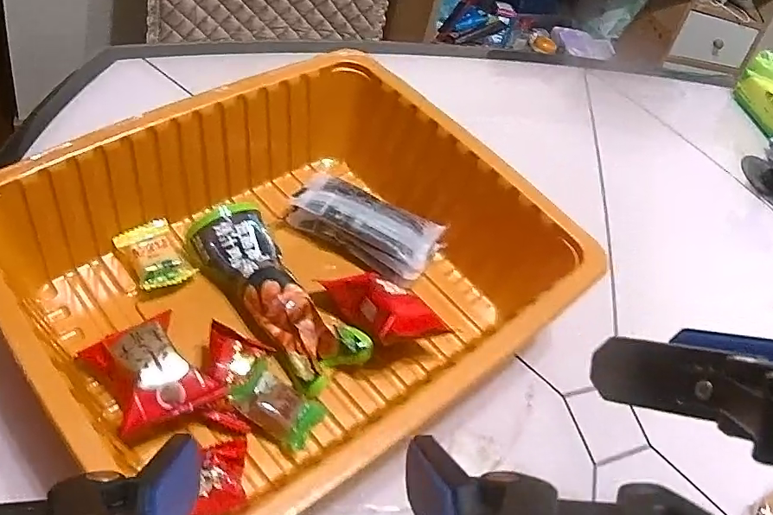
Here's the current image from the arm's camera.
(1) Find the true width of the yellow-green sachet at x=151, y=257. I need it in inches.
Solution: 1.1 inches.
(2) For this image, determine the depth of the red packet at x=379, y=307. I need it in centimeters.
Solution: 31.9 centimeters.
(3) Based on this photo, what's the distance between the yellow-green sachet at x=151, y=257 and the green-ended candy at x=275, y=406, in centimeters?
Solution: 11.0 centimeters.
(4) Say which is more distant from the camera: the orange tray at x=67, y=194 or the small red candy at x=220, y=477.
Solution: The orange tray.
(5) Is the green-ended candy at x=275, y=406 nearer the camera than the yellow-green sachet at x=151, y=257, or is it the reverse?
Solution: The green-ended candy.
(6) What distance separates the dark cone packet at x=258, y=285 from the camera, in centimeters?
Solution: 32.5 centimeters.
